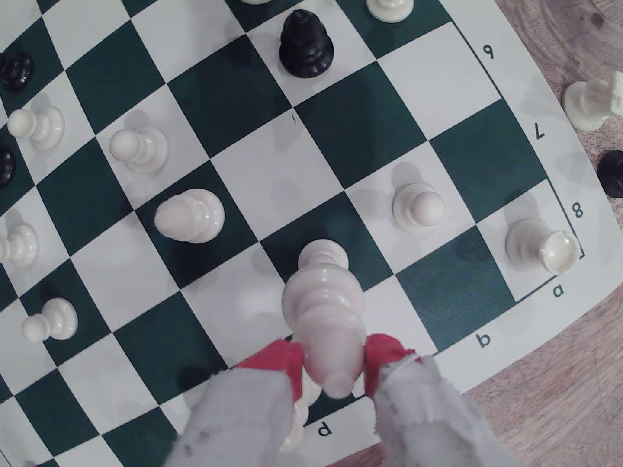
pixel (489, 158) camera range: 19 centimeters
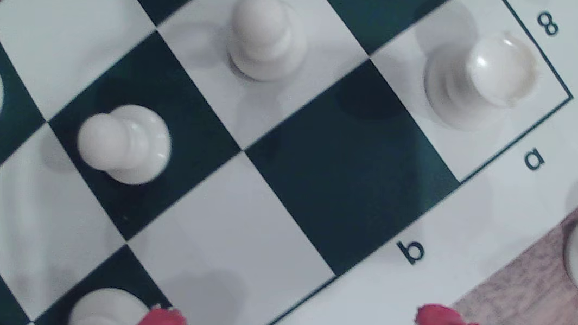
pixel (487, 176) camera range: 15 centimeters
